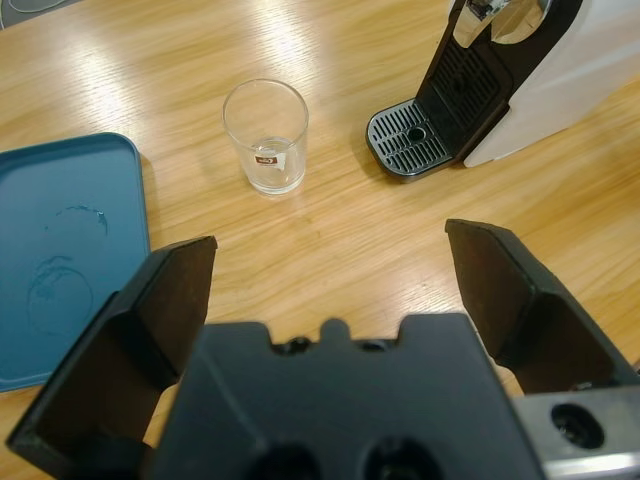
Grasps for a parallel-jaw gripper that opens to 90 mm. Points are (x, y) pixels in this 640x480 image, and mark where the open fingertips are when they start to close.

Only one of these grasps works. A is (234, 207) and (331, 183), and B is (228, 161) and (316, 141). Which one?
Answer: B

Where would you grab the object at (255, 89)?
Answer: [[219, 140], [317, 130]]

